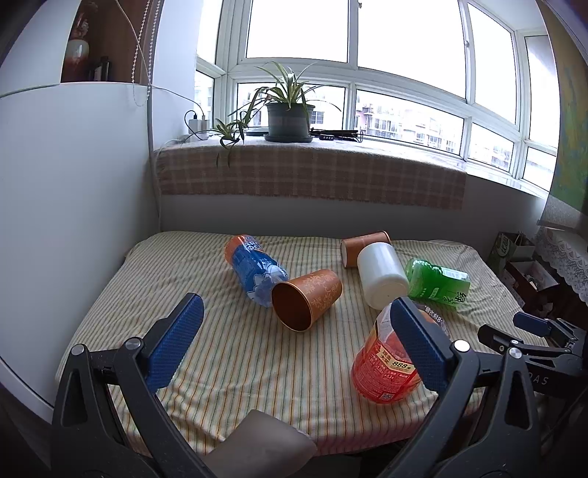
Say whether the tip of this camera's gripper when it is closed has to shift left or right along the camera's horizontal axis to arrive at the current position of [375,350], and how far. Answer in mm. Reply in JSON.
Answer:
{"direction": "right", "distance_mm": 71}

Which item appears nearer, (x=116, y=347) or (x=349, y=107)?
(x=116, y=347)

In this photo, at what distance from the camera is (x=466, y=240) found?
63.4cm

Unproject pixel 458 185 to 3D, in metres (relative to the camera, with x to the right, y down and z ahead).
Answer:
(0.498, -0.148, 0.549)

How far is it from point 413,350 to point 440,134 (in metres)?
1.615

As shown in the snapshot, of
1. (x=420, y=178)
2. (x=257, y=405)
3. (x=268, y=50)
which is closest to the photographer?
(x=257, y=405)

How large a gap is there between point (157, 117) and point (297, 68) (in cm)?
86.5

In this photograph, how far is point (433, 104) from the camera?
1.061 meters

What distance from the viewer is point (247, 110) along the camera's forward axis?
477 mm

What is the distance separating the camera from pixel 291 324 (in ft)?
0.959

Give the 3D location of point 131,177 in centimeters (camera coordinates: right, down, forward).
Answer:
(-41.1, -14.3, 45.0)

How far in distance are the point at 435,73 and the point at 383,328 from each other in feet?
5.384

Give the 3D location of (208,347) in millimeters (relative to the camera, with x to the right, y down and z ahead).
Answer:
(-109, 145, 248)

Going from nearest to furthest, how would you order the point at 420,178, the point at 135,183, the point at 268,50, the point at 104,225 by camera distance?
1. the point at 104,225
2. the point at 135,183
3. the point at 420,178
4. the point at 268,50

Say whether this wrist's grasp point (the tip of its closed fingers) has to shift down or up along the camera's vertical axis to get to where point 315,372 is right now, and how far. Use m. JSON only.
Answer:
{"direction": "down", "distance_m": 0.128}

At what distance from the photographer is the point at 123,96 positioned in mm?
340

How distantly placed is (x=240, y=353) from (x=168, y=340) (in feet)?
0.704

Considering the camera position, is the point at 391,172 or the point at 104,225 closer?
the point at 104,225

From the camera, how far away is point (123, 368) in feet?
0.146

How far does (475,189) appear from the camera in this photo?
55.5cm

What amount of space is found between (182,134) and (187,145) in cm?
15.8

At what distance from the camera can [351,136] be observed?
0.863 m

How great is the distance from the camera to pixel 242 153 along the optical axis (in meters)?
0.529

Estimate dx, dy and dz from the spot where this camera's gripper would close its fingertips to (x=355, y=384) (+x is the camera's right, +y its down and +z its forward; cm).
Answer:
(6.8, 13.4, 7.6)

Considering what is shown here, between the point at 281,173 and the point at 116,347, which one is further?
the point at 281,173

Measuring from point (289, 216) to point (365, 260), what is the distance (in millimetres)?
295

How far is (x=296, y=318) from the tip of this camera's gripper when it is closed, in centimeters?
19.0
